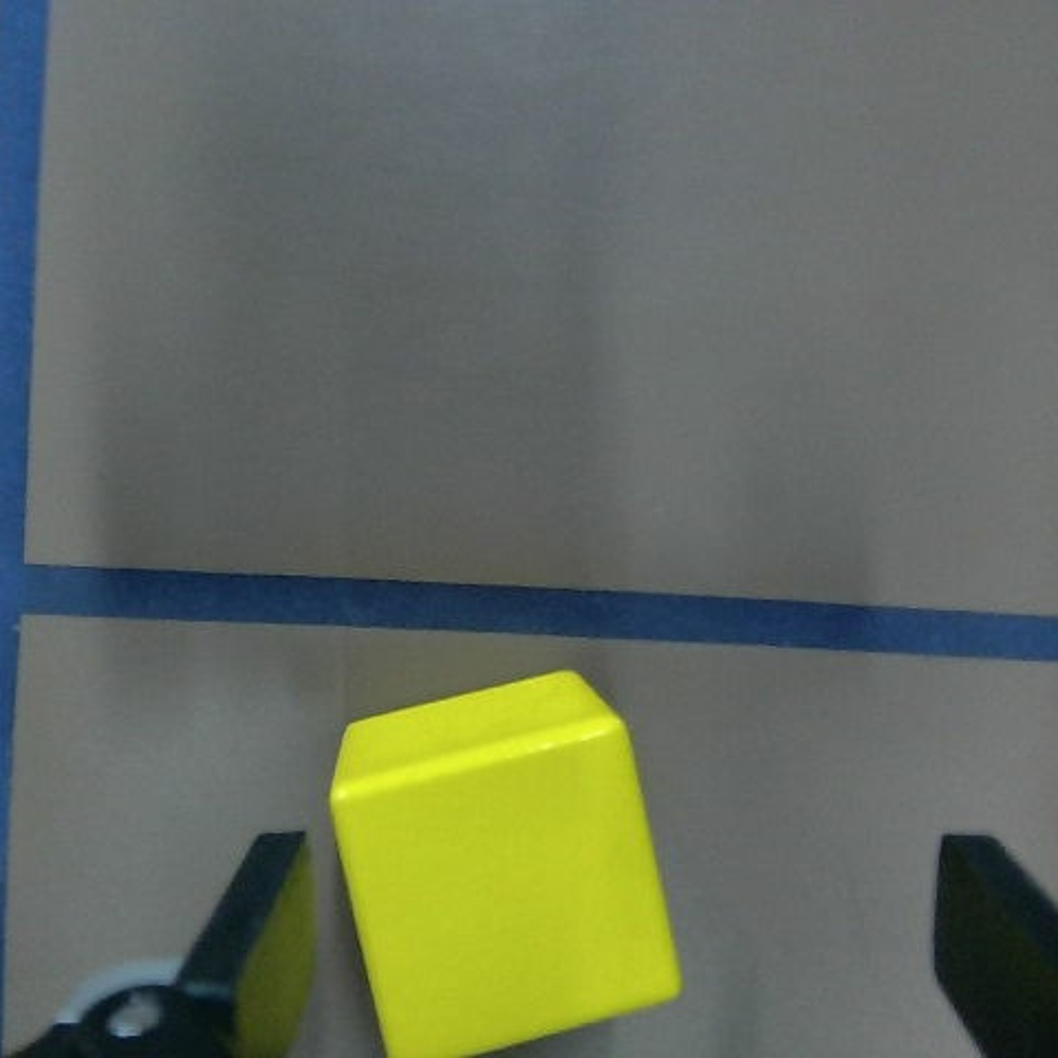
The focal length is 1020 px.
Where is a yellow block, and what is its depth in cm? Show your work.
Location: (501, 860)
Endpoints: (351, 902), (652, 832)
Apparent span = sqrt((652 - 351)^2 + (902 - 832)^2) = 309 px
Real span: about 4.9 cm
Distance from the camera = focal length * real span / apparent span = 1020 * 4.9 / 309 = 16.2 cm
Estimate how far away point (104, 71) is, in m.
0.20
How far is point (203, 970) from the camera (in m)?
0.11
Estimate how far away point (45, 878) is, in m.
0.20
